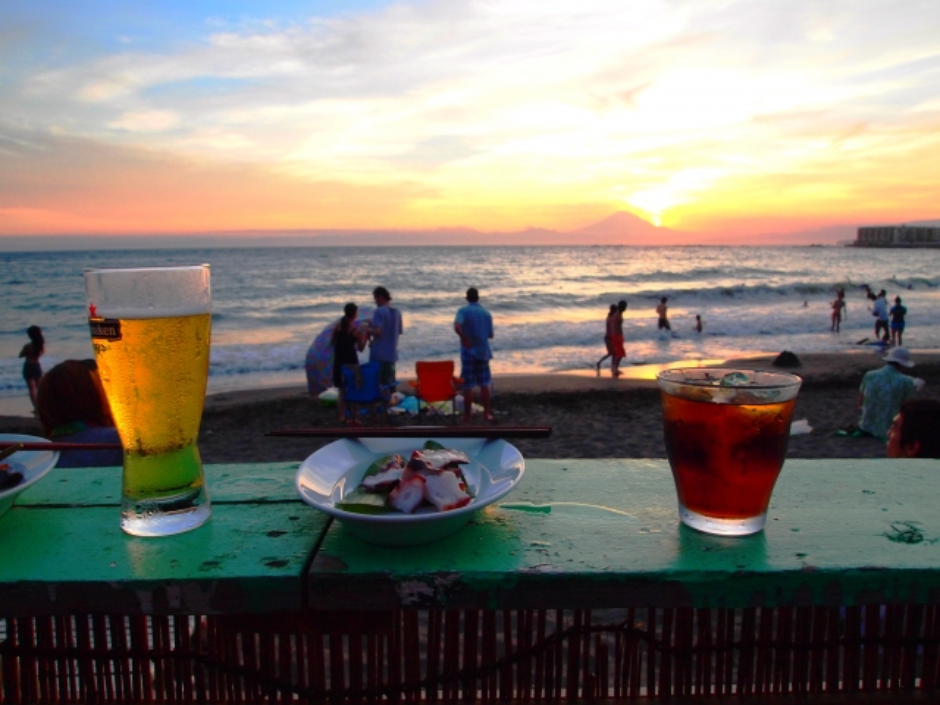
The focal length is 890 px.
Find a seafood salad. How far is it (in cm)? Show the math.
Pixel: (411, 483)
Edges: (337, 504), (469, 461)
Apparent span = √((469 − 337)² + (504 − 461)²) = 139 px
True span ≈ 9.1 cm
Distance = focal length × true span / apparent span = 890 × 9.1 / 139 = 58.3 cm
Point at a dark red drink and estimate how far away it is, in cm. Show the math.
Pixel: (726, 444)
Edges: (721, 532), (729, 370)
Apparent span = √((729 − 721)² + (532 − 370)²) = 162 px
True span ≈ 10.6 cm
Distance = focal length × true span / apparent span = 890 × 10.6 / 162 = 58.2 cm
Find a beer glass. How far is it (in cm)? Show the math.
Pixel: (153, 388)
Edges: (147, 268), (165, 535)
Apparent span = √((165 − 147)² + (535 − 268)²) = 268 px
True span ≈ 18.8 cm
Distance = focal length × true span / apparent span = 890 × 18.8 / 268 = 62.4 cm
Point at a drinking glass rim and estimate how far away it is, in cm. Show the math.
Pixel: (729, 370)
Edges: (657, 375), (802, 379)
Apparent span = √((802 − 657)² + (379 − 375)²) = 145 px
True span ≈ 9.6 cm
Distance = focal length × true span / apparent span = 890 × 9.6 / 145 = 58.9 cm
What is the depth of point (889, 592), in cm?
54.4
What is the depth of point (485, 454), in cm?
67.6
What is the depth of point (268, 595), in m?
0.550
